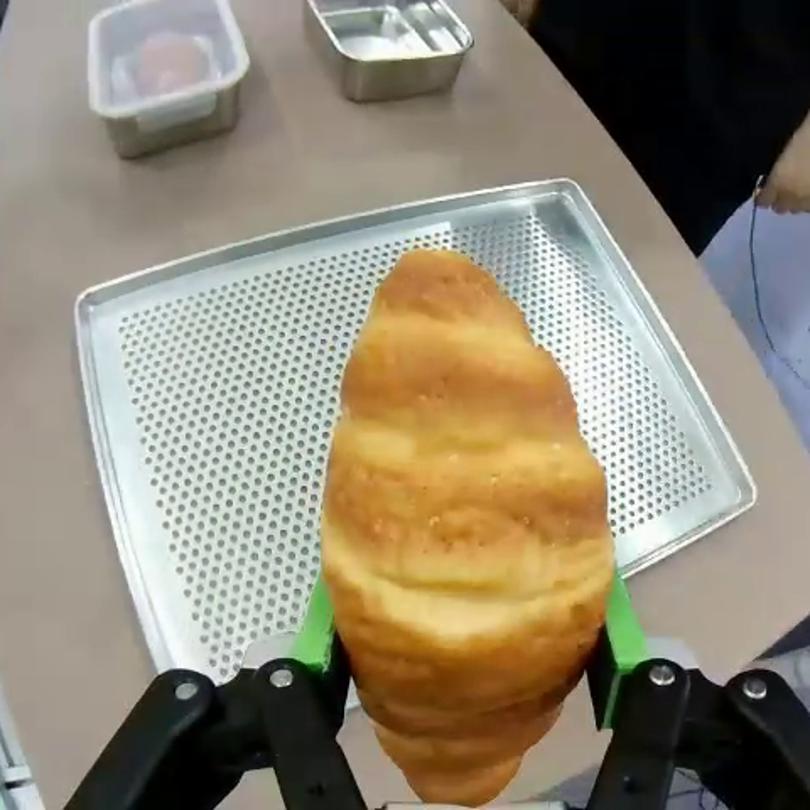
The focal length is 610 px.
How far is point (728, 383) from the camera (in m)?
0.46
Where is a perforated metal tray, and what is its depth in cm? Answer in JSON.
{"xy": [211, 353], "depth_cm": 37.2}
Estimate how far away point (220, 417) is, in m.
0.36
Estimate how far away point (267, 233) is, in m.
0.42
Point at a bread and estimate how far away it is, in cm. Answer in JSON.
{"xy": [471, 557], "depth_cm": 10.3}
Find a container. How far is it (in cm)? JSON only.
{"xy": [167, 59], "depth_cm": 42.3}
